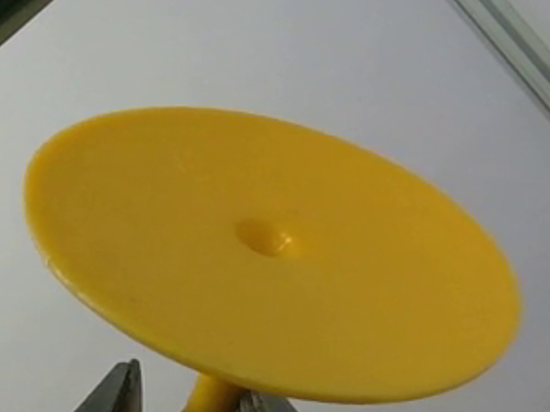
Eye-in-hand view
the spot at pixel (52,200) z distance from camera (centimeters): 10.7
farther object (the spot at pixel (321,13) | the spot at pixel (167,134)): spot at pixel (321,13)
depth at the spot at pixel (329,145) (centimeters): 12.7
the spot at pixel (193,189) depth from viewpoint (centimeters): 11.3
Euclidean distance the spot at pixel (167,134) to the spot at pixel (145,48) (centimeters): 65.7
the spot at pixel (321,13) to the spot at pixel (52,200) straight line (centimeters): 68.9
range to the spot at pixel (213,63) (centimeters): 75.1
